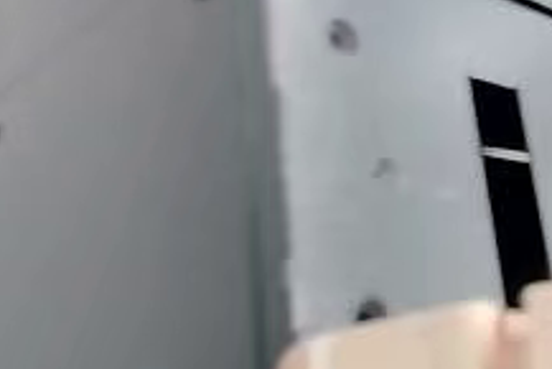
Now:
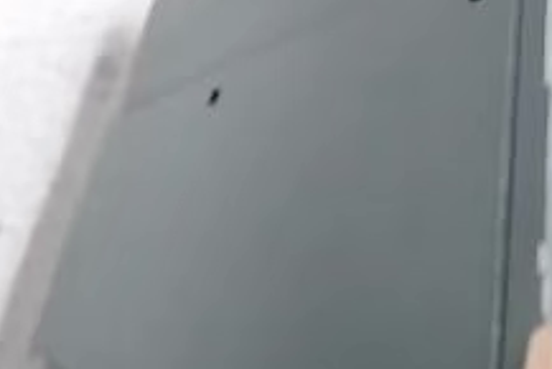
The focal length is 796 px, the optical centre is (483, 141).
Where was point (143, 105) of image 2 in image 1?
out of view
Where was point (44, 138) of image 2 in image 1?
out of view
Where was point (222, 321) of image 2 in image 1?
out of view
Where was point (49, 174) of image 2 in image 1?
out of view
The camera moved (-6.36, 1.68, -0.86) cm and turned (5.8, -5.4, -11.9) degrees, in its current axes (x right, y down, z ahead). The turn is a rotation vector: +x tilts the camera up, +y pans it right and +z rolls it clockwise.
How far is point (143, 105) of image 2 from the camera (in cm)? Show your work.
Same point in image 1: out of view, so can't triangulate
Depth ≈ 54.8 cm
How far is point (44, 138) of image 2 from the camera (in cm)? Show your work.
Same point in image 1: out of view, so can't triangulate
Depth ≈ 62.4 cm
